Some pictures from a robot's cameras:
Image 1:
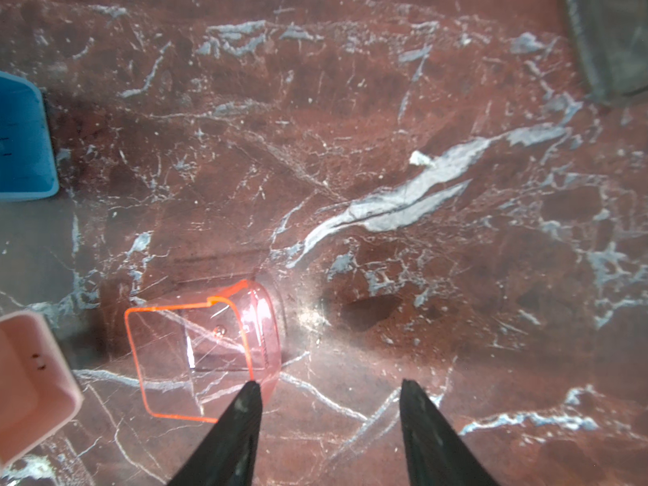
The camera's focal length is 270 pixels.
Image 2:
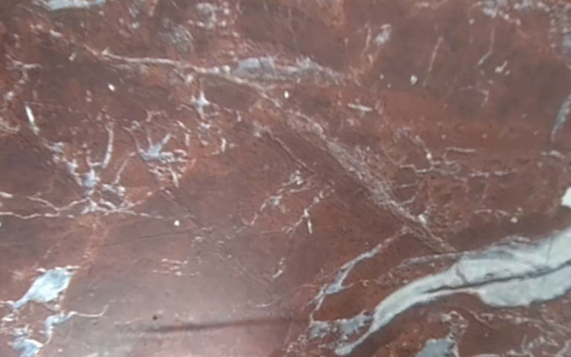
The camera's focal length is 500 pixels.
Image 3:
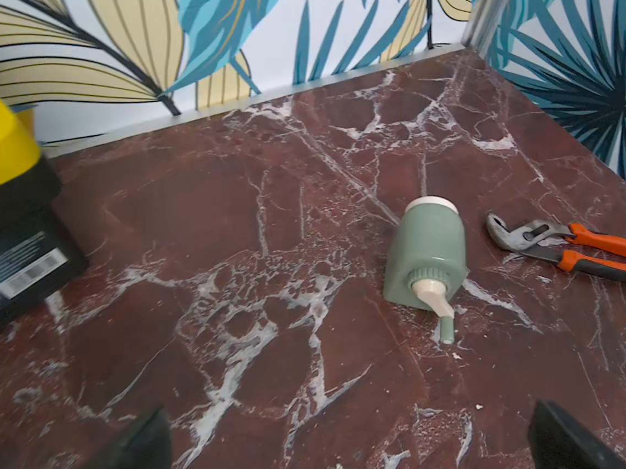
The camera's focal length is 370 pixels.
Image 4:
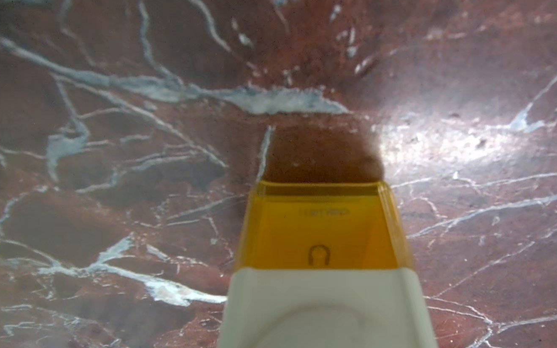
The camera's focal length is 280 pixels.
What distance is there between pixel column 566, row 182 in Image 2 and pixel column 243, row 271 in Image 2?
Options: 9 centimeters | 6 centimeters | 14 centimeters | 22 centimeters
9 centimeters
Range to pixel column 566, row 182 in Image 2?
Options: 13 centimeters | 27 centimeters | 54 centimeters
13 centimeters
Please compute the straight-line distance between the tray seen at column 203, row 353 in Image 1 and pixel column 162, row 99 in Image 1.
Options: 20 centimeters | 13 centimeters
13 centimeters
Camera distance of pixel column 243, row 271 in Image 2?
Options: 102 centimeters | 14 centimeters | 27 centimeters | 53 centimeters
14 centimeters
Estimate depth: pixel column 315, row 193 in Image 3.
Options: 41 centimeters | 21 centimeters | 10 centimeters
41 centimeters
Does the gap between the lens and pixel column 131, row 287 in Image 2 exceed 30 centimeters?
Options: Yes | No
No
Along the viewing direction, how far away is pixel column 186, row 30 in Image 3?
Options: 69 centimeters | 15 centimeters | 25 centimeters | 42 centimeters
42 centimeters
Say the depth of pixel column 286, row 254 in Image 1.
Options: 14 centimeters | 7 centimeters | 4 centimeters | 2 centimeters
14 centimeters
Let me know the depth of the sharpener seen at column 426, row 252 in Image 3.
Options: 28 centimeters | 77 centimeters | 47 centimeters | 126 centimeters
28 centimeters
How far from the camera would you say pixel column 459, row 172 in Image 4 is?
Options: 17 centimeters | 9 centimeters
9 centimeters
